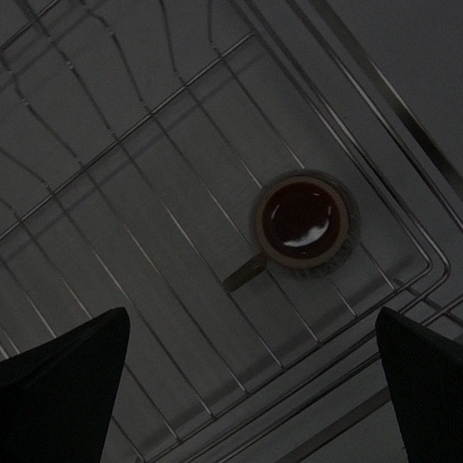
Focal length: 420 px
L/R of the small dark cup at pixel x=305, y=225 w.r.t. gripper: Right.
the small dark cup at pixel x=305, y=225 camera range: 18.6 centimeters.
